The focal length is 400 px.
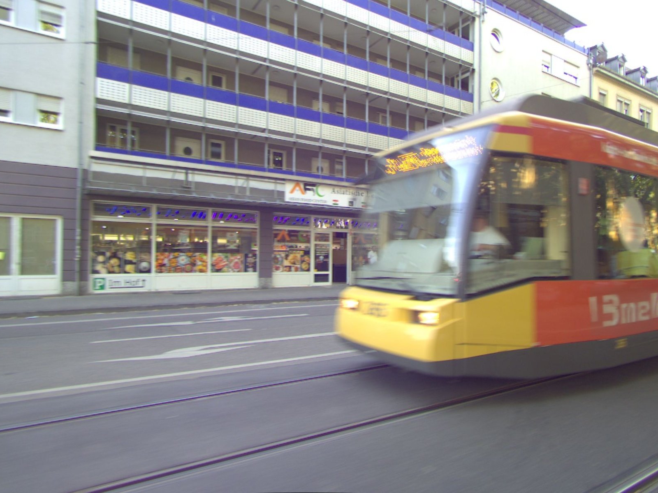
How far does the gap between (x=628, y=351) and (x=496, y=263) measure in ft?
6.91

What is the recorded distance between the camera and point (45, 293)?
476 inches

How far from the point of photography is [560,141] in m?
4.61

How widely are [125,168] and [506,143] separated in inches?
494

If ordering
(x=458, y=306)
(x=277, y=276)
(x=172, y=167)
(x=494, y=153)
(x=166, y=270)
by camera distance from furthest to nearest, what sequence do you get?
(x=277, y=276) > (x=166, y=270) > (x=172, y=167) > (x=494, y=153) > (x=458, y=306)

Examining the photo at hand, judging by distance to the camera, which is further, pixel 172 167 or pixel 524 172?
pixel 172 167

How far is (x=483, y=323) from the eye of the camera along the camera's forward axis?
13.6 feet

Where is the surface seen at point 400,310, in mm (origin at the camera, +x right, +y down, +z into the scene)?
(787, 691, 4561)

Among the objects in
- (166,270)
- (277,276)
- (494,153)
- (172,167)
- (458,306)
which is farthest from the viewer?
(277,276)

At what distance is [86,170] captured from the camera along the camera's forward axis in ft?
40.8

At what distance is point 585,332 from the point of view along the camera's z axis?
4.68 meters

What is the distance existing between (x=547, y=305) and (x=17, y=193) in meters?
13.8

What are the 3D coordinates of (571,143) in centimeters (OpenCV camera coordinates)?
(271, -110, 469)

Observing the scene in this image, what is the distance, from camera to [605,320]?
4.78 metres

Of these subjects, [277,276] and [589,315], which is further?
[277,276]

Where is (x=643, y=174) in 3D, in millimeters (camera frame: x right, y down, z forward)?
(4018, -890, 5414)

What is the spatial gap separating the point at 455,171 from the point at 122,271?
12058 millimetres

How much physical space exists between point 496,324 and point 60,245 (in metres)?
12.9

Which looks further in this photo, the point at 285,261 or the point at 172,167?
the point at 285,261

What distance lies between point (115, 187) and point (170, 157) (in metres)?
2.11

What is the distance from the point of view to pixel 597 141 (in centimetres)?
489

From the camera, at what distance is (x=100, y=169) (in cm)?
1283

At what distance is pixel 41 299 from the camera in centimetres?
1193
